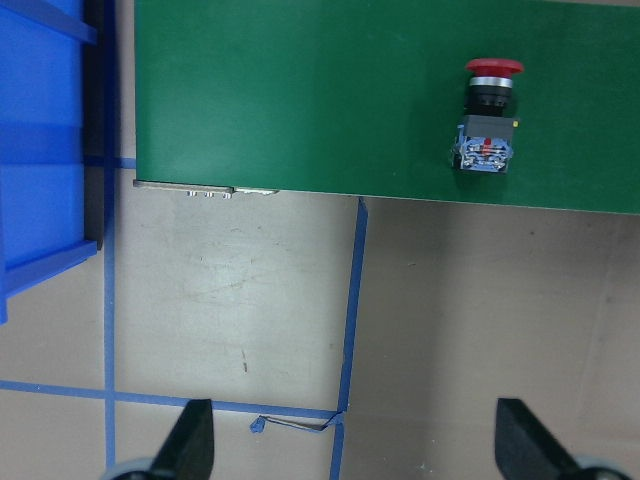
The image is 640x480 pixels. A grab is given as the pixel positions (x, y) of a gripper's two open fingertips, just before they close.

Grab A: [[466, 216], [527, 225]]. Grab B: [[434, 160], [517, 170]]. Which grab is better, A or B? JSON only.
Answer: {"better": "B", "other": "misses"}

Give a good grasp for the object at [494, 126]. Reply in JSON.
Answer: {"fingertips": [[446, 113], [521, 122]]}

